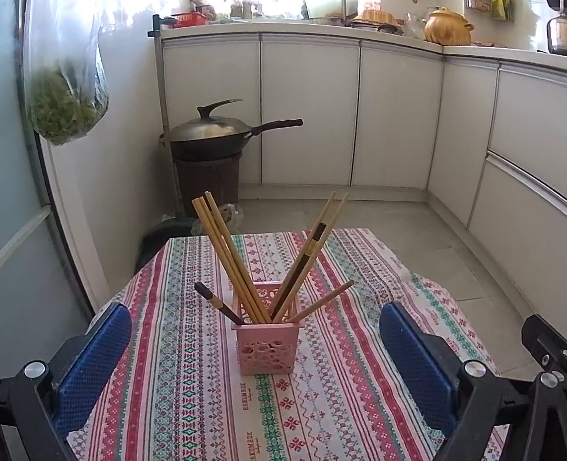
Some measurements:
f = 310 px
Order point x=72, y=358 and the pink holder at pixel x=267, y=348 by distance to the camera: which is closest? point x=72, y=358
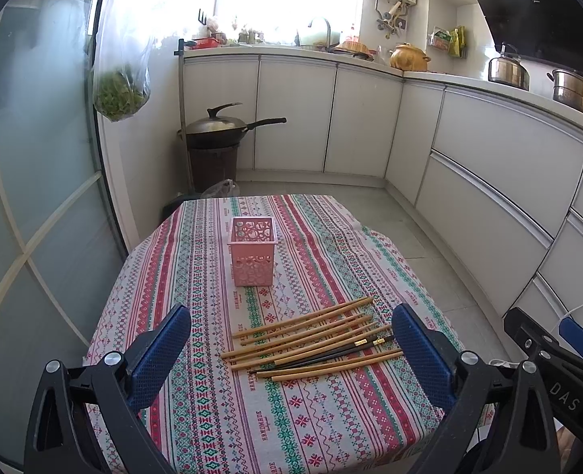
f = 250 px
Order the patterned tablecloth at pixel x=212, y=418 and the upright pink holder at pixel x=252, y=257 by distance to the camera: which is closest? the patterned tablecloth
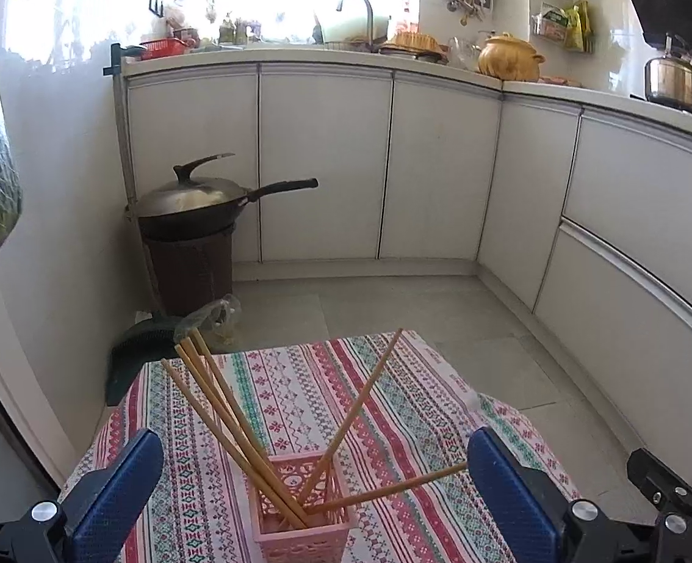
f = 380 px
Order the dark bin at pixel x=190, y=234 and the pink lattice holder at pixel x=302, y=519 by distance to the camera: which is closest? the pink lattice holder
